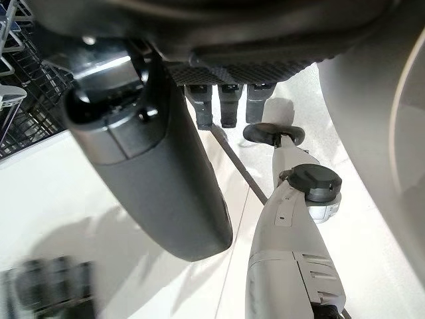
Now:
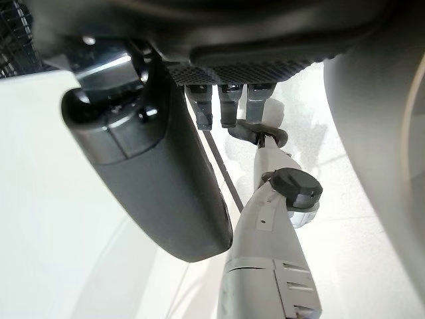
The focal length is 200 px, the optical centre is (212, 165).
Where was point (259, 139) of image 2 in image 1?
[275, 139]
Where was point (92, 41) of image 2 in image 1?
on the gripper
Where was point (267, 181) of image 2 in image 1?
[285, 180]
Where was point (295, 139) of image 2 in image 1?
[313, 134]
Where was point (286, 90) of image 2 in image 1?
[292, 88]
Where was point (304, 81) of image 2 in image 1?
[309, 76]
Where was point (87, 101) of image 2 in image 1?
on the gripper
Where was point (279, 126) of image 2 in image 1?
[292, 123]
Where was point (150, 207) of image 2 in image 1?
on the gripper
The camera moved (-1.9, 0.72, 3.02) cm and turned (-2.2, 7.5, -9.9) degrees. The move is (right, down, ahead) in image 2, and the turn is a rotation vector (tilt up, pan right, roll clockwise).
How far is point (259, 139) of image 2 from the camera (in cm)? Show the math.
In image 1: (275, 139)
Lens distortion: small
Corrected for the turn = (275, 139) rotated by (2.2, -7.5, 9.9) degrees = (252, 141)
Disparity in x = 252 - 259 = -7 px, too small to triangulate
Depth by eye ≈ 59.0 cm
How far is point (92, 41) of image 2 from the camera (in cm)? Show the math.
In image 1: it moves with the camera, so can't triangulate
Depth by eye ≈ 4.6 cm
